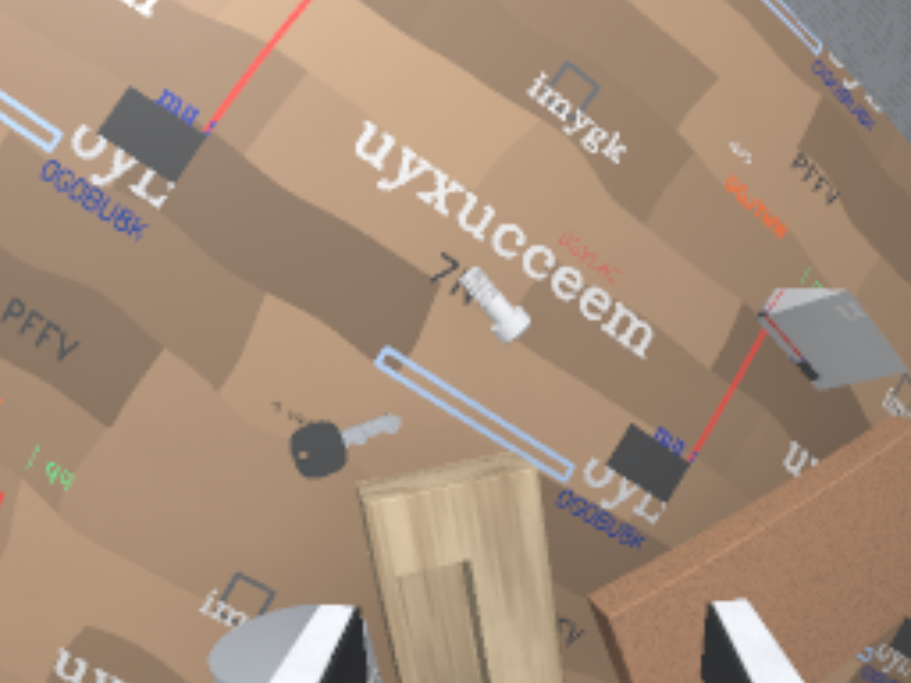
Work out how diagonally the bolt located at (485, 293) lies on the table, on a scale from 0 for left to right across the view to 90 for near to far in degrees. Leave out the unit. 49
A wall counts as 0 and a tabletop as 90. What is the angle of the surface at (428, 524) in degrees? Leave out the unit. 90
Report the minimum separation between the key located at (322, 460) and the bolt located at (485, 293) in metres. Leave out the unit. 0.052
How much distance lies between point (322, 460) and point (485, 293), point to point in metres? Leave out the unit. 0.095
